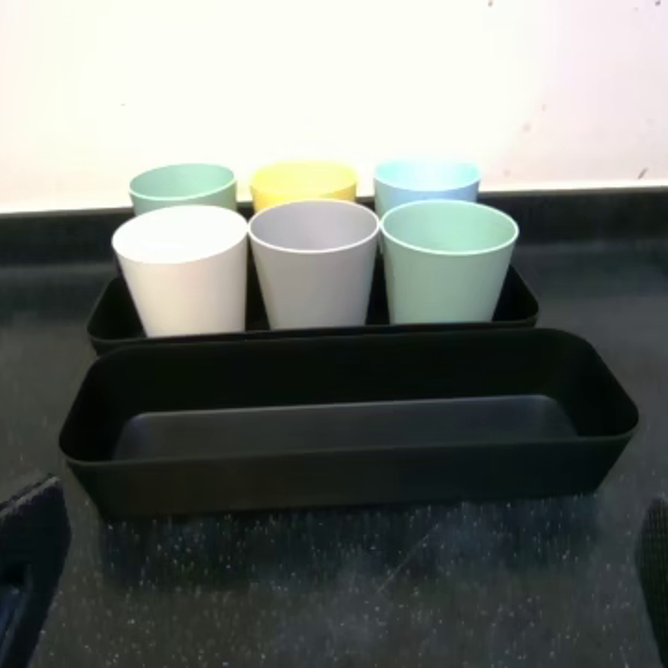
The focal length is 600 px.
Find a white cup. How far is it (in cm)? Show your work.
Location: (195, 266)
Endpoints: (123, 274), (245, 267)
Apparent size = sqrt((245 - 123)**2 + (274 - 267)**2) = 122 px
True size ~ 7.2 cm
Distance from the camera = focal length * true size / apparent size = 600 * 7.2 / 122 = 35.4 cm
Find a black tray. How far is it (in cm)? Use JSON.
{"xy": [438, 416], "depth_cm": 35.9}
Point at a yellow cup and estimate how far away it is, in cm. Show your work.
Location: (273, 179)
Endpoints: (251, 188), (356, 177)
Apparent size = sqrt((356 - 251)**2 + (188 - 177)**2) = 106 px
True size ~ 8.4 cm
Distance from the camera = focal length * true size / apparent size = 600 * 8.4 / 106 = 47.5 cm
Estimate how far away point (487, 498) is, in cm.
30.9
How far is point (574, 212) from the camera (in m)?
0.567
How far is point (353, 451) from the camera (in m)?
0.283
